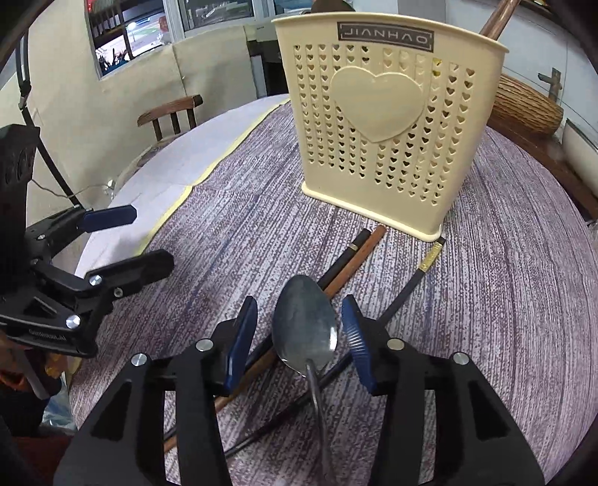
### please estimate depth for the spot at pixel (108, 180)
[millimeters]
647 millimeters.

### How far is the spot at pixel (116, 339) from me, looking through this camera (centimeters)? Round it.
13 centimeters.

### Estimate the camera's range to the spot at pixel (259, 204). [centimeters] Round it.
21 centimeters.

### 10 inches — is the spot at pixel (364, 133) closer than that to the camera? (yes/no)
Yes.

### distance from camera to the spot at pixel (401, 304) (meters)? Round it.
0.13 meters.

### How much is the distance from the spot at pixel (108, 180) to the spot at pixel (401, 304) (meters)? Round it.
1.00 meters.

